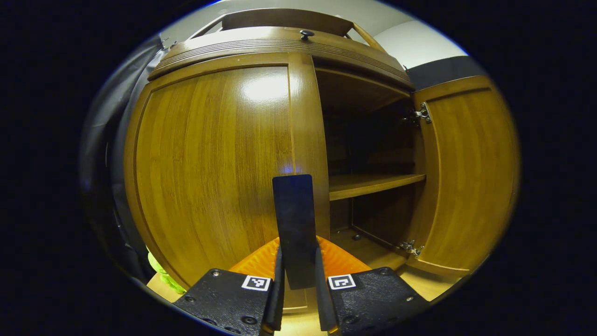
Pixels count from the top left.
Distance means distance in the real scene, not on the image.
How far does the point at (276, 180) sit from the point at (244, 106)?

Roughly 103 millimetres.

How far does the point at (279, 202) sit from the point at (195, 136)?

Roughly 120 millimetres.

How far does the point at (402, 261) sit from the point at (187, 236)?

Roughly 509 millimetres.

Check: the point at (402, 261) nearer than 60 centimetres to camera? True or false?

True

